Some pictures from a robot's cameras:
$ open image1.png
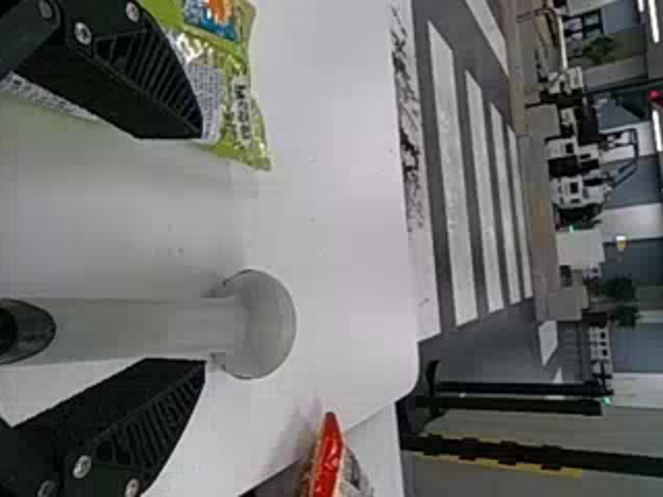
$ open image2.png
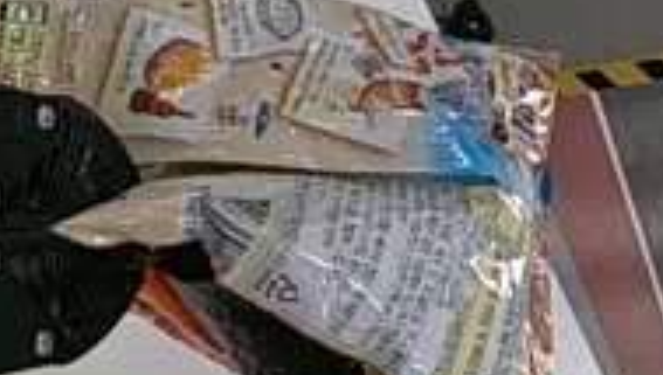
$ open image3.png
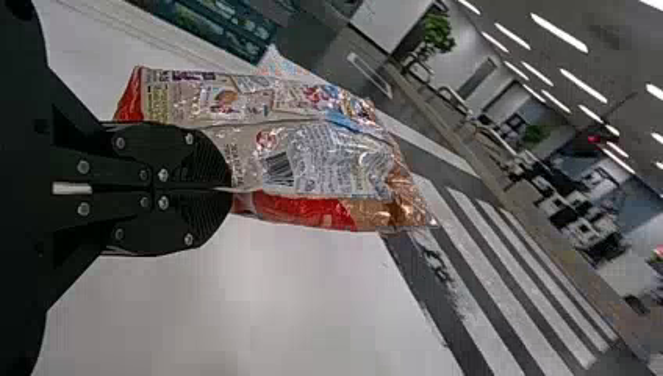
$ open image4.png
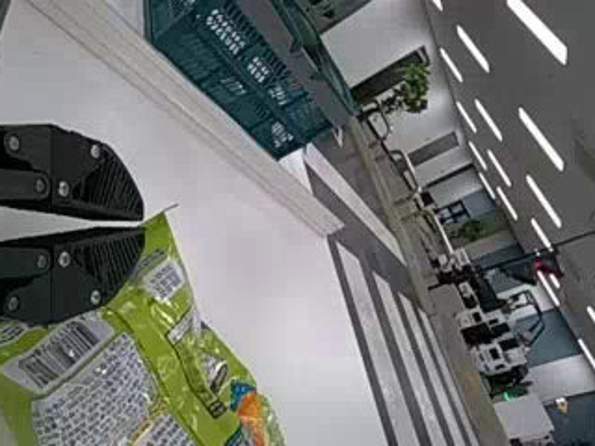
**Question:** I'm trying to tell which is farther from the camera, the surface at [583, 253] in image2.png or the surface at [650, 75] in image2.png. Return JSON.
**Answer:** {"answer": "surface at [583, 253] in image2.png"}

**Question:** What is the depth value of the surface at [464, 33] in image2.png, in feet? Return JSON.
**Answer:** {"answer_ft": 7.3}

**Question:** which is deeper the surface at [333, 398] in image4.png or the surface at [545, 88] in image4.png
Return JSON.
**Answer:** {"answer": "surface at [545, 88] in image4.png"}

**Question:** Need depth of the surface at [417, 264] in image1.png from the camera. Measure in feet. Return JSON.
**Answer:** {"answer_ft": 8.6}

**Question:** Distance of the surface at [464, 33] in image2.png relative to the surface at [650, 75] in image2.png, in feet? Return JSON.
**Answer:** {"answer_ft": 1.9}

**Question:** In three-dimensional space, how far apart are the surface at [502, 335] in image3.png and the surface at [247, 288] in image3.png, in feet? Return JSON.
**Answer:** {"answer_ft": 8.6}

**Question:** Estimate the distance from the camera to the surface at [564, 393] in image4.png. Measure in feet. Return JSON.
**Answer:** {"answer_ft": 41.3}

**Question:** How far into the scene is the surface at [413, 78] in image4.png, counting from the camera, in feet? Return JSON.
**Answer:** {"answer_ft": 27.2}

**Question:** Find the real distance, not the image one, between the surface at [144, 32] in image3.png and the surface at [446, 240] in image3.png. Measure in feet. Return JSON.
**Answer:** {"answer_ft": 9.4}

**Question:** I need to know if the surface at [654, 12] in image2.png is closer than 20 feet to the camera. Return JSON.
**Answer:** {"answer": true}

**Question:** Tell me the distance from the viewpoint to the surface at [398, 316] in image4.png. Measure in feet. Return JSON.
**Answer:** {"answer_ft": 15.1}

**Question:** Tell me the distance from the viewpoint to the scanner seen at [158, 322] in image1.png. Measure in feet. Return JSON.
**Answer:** {"answer_ft": 0.7}

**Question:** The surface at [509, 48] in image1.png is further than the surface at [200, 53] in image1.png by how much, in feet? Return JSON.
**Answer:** {"answer_ft": 19.3}

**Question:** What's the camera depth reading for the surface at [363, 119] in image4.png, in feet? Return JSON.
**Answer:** {"answer_ft": 30.1}

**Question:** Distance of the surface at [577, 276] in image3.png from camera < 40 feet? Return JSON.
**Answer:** {"answer": true}

